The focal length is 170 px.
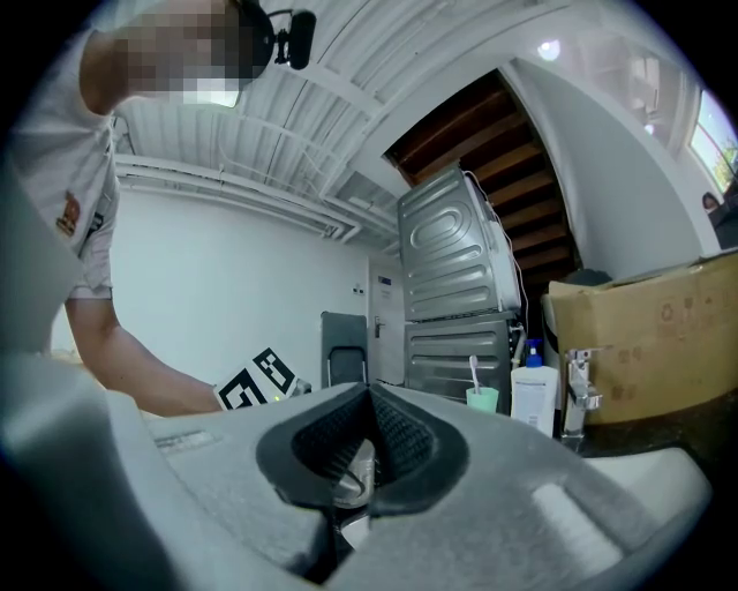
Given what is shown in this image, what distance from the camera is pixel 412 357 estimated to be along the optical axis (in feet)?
2.832

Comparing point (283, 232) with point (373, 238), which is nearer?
point (283, 232)

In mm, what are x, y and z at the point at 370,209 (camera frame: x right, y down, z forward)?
(10, -1062, 2071)

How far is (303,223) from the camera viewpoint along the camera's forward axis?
7.240ft

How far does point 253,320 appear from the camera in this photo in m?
1.644

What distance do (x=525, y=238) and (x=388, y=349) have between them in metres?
2.423

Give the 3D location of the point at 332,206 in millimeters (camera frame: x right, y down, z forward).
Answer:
(-497, -1169, 2153)

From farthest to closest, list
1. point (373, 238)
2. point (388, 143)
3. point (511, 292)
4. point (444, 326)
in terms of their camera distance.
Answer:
point (373, 238), point (388, 143), point (444, 326), point (511, 292)

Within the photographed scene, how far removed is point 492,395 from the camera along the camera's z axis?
0.952 feet

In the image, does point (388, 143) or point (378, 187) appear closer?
point (388, 143)

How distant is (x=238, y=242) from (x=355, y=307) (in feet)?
5.772

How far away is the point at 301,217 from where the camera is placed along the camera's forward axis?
2200 mm

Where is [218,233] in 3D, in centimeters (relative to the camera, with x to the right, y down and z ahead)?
(-174.5, -69.0, 157.4)

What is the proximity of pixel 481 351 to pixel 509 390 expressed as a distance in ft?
0.607

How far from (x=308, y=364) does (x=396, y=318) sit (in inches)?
66.58

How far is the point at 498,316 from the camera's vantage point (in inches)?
22.66

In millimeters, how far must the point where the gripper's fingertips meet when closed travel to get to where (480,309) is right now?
701

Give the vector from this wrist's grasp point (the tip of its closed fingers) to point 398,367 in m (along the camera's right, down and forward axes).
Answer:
(0.482, 1.185, 2.655)

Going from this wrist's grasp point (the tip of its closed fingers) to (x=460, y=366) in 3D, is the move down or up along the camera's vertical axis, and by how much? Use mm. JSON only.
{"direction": "down", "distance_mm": 256}

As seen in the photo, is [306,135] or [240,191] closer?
[306,135]

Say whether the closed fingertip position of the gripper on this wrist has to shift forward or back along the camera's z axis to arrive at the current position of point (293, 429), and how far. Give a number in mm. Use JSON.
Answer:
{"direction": "back", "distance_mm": 57}

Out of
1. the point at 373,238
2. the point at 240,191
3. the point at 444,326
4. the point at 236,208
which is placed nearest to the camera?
the point at 444,326

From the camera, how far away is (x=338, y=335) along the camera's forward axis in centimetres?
205.7

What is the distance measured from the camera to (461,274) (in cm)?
72.6

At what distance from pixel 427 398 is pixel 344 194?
2.412 m

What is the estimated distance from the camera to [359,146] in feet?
4.201

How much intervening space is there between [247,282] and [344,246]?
59.66 inches
